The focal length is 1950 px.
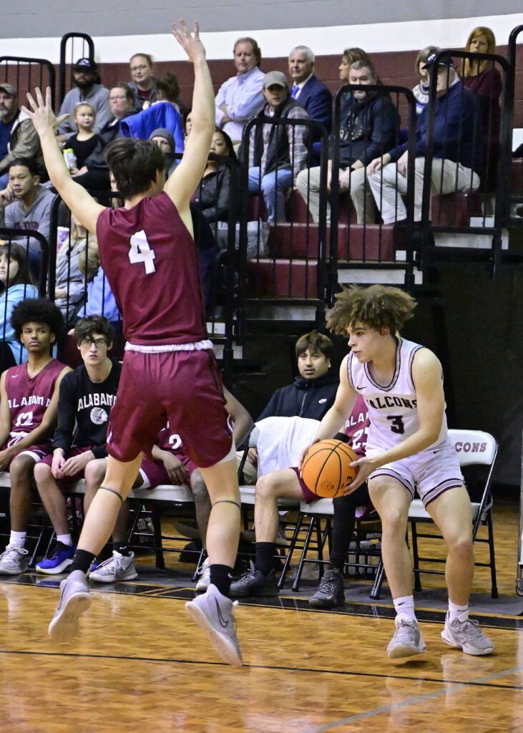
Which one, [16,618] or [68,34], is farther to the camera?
[68,34]

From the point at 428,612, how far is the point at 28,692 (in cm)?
352

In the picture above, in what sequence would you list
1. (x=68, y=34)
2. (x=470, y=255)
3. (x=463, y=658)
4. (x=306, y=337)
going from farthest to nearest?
1. (x=68, y=34)
2. (x=470, y=255)
3. (x=306, y=337)
4. (x=463, y=658)

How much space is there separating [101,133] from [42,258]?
190 inches

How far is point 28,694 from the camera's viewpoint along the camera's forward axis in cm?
694

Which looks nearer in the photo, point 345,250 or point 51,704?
point 51,704

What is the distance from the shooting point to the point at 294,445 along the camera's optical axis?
37.8 ft

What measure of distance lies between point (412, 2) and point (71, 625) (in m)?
13.3

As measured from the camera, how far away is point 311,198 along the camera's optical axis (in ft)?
47.9

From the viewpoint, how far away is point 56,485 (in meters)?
12.0

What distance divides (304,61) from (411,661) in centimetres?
957

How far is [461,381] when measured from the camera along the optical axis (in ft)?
60.0

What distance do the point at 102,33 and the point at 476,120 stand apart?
8140mm

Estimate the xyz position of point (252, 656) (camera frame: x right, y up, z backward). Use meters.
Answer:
(-0.04, -1.22, -8.22)

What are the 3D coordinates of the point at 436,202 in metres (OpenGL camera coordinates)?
(1.31, 1.22, -14.62)

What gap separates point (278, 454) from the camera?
38.0ft

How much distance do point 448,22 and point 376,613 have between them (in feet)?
34.0

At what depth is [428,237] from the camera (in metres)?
13.8

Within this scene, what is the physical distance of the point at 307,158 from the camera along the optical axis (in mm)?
15000

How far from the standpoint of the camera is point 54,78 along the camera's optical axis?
20616 millimetres

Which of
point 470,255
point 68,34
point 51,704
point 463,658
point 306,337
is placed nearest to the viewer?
point 51,704

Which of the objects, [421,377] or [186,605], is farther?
[421,377]

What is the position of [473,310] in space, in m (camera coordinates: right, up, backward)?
(1.94, 0.52, -17.89)
